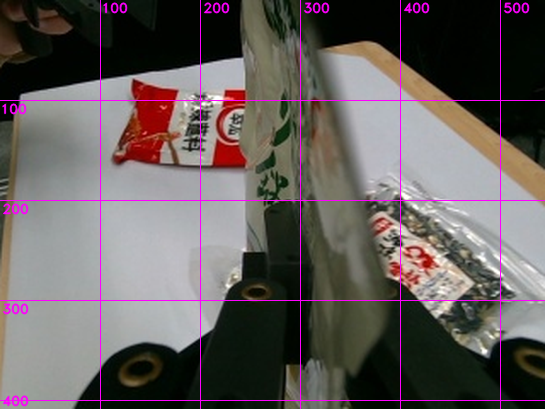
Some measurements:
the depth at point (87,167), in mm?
403 millimetres
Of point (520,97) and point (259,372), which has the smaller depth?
point (259,372)
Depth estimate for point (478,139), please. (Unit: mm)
479 millimetres
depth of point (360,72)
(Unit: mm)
558 millimetres
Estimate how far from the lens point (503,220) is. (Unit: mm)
370 millimetres
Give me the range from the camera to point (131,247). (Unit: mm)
334 millimetres
